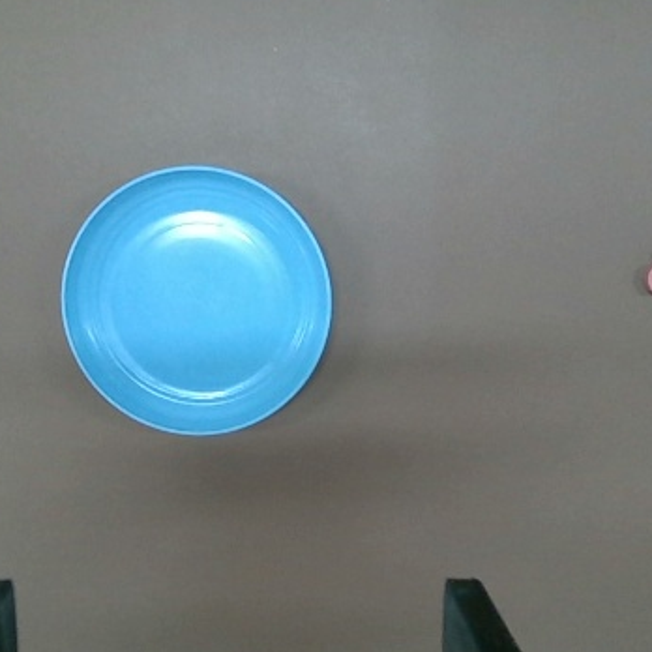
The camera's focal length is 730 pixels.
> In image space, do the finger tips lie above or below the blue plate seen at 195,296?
The finger tips appear below the blue plate seen at 195,296 in the picture.
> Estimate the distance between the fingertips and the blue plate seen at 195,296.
It measures 39.5 centimeters.
